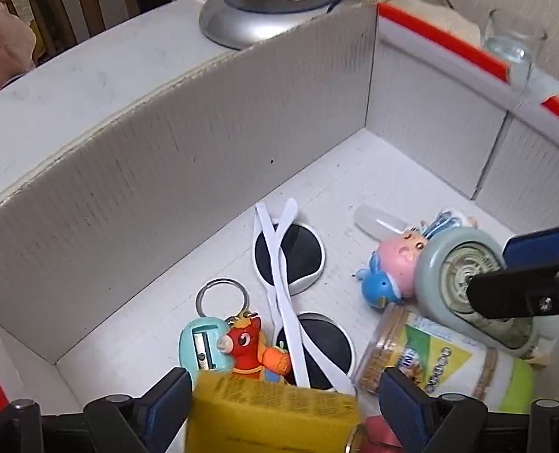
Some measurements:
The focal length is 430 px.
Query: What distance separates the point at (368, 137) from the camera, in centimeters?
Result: about 31.8 centimeters
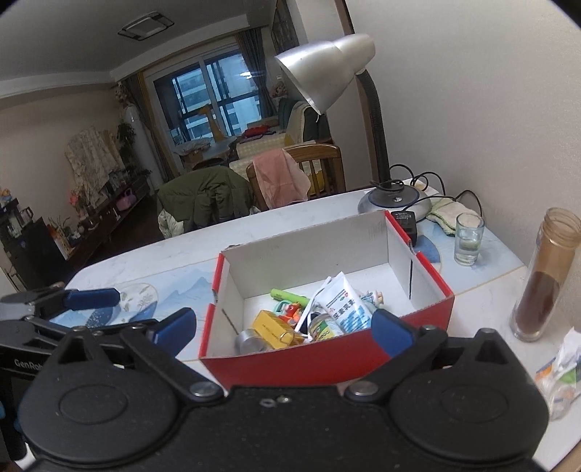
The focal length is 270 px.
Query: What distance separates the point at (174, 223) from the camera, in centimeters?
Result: about 143.8 centimeters
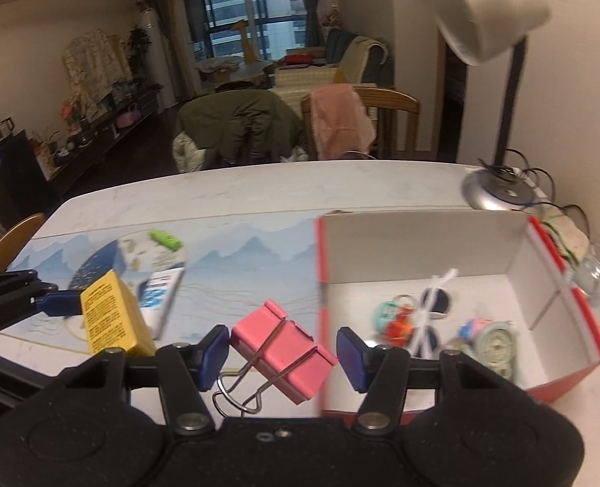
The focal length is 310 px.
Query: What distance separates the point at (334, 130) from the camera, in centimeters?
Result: about 111.2 centimeters
